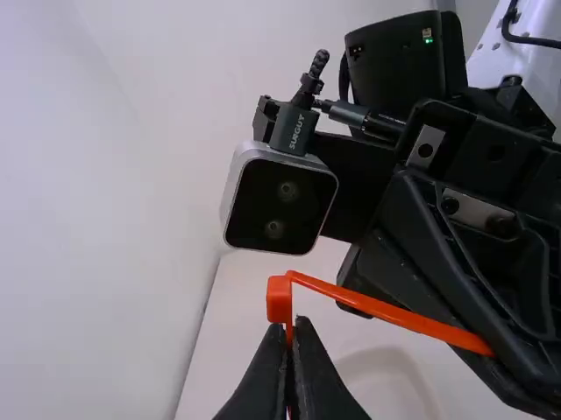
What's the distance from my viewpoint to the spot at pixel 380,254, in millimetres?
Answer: roughly 134 millimetres
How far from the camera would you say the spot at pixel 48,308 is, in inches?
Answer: roughly 17.8 inches
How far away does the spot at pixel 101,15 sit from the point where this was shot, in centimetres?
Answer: roughly 79.0 centimetres
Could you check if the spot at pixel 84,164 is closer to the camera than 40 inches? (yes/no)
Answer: yes
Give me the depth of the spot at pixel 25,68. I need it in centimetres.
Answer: roughly 58.2 centimetres
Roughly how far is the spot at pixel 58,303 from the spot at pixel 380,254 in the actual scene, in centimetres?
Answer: roughly 50.0 centimetres
